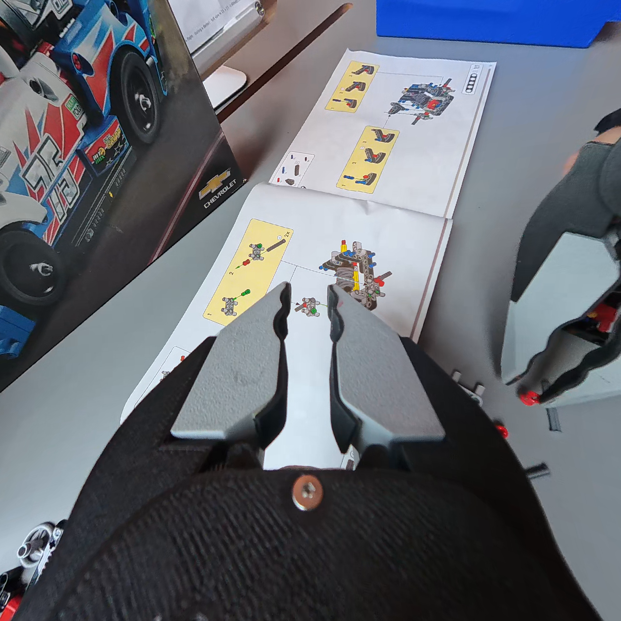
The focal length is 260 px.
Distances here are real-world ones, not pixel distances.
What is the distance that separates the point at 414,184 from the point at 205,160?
0.205 metres

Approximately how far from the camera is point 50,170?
17.7 centimetres

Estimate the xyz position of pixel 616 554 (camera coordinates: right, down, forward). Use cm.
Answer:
(16.7, 13.3, 14.2)

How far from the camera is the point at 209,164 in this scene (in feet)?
0.835

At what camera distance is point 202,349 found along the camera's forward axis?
0.089 meters

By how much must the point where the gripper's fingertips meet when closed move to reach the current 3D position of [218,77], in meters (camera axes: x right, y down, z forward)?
(-0.139, -0.337, 0.241)

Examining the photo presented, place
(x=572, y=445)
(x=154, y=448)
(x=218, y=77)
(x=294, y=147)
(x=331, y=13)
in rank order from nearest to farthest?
(x=154, y=448)
(x=572, y=445)
(x=294, y=147)
(x=218, y=77)
(x=331, y=13)

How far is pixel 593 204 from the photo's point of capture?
10.5cm

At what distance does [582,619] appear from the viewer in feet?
0.129

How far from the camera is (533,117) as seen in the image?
0.917ft

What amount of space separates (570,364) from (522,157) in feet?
0.683

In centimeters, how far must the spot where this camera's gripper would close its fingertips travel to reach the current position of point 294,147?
23.4

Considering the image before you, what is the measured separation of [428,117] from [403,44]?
17.1 cm

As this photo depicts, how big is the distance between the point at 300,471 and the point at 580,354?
23.2 centimetres

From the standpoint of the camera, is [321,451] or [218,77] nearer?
[321,451]

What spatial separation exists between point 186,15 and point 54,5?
0.621 feet

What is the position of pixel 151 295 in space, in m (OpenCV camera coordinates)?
(-0.154, -0.015, 0.252)

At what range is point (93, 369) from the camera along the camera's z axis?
0.748 ft

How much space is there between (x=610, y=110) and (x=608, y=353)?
0.318m

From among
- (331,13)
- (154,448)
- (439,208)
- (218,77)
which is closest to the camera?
(154,448)

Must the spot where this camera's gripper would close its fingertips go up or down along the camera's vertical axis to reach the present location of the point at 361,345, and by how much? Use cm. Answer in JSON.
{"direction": "down", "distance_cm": 2.7}

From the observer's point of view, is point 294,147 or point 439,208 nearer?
point 439,208

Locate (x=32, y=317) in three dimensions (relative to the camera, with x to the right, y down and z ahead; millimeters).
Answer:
(-231, 6, 216)

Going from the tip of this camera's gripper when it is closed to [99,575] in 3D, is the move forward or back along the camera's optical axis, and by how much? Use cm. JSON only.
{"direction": "back", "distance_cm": 11.2}

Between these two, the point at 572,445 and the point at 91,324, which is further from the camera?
the point at 91,324

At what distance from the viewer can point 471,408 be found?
0.229 feet

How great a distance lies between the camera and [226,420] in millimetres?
67
